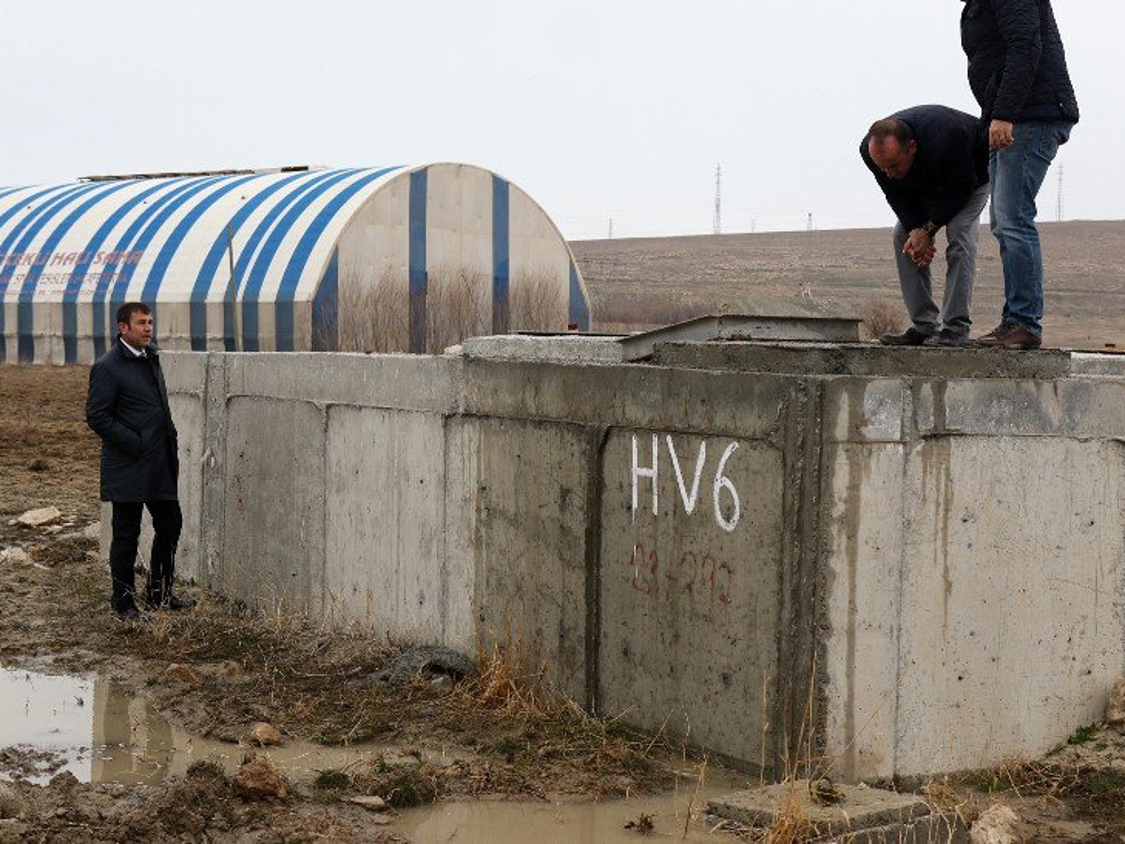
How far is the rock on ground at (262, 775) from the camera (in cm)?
607.4
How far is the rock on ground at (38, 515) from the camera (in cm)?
1379.7
